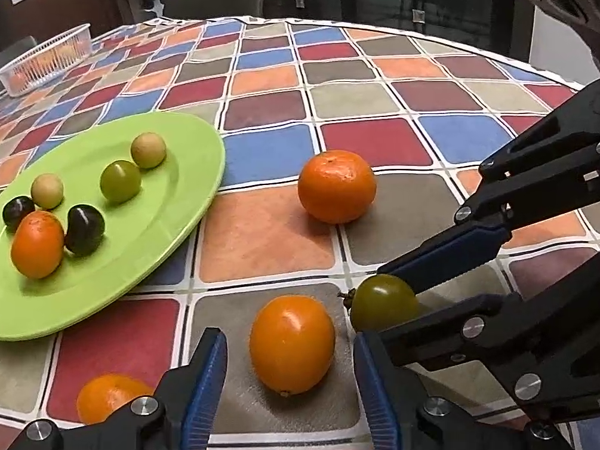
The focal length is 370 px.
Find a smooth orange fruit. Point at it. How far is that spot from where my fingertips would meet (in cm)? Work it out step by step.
Where the fingertips would meet: pixel (289, 340), depth ≈ 13.1 cm
Smooth orange fruit: pixel (292, 344), depth ≈ 12.2 cm
Forward = object depth − fingertip depth = 12.2 − 13.1 = -0.9 cm
Right of the fingertips ≈ 0.1 cm
Down from the fingertips ≈ -0.1 cm
Total distance = √(forward² + right² + down²) = √((-0.9)² + 0.1² + (-0.1)²) = 0.9 cm
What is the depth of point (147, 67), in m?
0.48
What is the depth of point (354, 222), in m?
0.19
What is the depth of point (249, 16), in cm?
60.7
